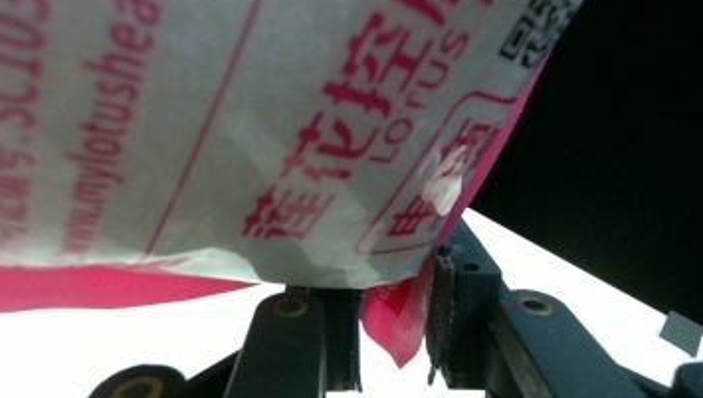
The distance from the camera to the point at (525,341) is 6.4 centimetres.
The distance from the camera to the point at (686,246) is 27.6 centimetres.
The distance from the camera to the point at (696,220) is 27.0 centimetres.
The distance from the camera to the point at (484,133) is 6.1 centimetres.
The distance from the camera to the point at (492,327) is 7.6 centimetres.
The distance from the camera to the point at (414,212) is 6.6 centimetres.
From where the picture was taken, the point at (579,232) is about 30.9 centimetres away.
